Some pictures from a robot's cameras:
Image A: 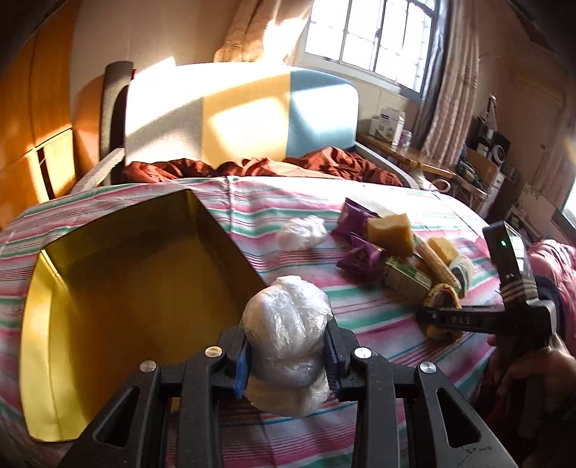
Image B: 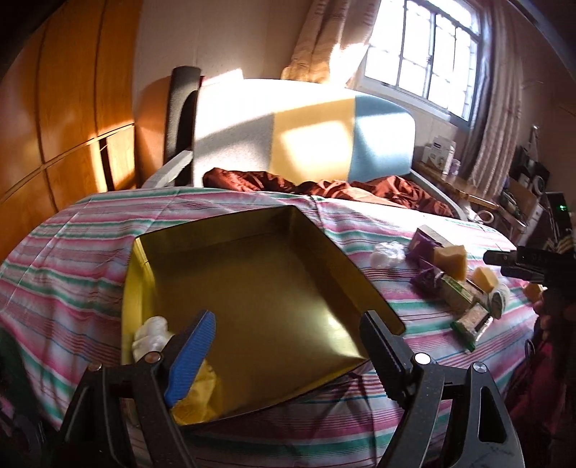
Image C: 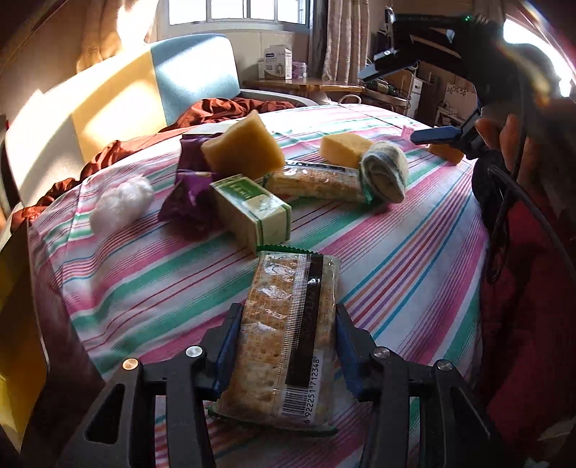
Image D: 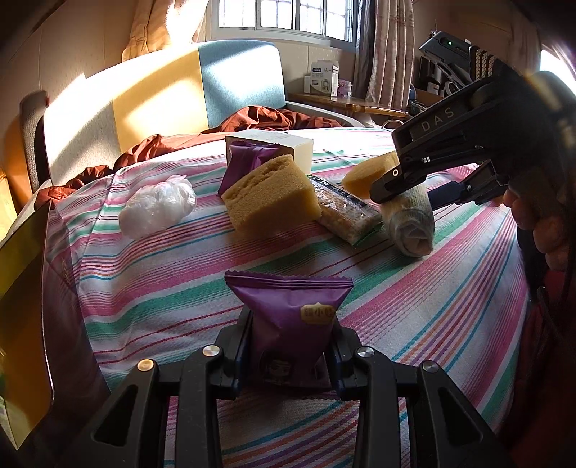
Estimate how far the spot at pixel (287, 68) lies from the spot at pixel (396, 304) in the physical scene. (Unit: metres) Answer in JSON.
{"estimate_m": 1.442}
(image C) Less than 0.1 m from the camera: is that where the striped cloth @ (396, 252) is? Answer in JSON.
{"estimate": false}
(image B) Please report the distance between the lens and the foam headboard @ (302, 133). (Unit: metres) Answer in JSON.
{"estimate_m": 0.909}
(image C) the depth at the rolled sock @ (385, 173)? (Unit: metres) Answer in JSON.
{"estimate_m": 0.186}
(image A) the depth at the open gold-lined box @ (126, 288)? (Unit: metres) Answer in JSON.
{"estimate_m": 0.218}
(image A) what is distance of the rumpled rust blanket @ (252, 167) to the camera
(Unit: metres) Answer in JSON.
{"estimate_m": 0.491}
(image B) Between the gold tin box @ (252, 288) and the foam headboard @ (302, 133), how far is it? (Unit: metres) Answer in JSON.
{"estimate_m": 0.860}
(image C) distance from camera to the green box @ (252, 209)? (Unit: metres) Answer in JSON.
{"estimate_m": 0.148}
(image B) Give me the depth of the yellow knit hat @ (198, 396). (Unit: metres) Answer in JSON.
{"estimate_m": 0.147}
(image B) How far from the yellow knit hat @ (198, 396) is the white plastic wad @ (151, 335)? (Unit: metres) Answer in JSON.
{"estimate_m": 0.083}
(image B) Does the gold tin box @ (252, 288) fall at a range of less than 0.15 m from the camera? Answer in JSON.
{"estimate": false}
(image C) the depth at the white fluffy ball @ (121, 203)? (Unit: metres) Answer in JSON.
{"estimate_m": 0.155}
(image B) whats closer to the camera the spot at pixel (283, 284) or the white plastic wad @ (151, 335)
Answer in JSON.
{"estimate": "white plastic wad @ (151, 335)"}
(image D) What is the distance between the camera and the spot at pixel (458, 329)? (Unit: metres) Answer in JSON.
{"estimate_m": 0.113}
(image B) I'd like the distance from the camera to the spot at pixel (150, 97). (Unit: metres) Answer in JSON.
{"estimate_m": 0.871}
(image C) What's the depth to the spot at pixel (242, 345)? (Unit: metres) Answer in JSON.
{"estimate_m": 0.095}
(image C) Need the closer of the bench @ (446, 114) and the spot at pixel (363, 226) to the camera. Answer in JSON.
{"estimate": "spot at pixel (363, 226)"}
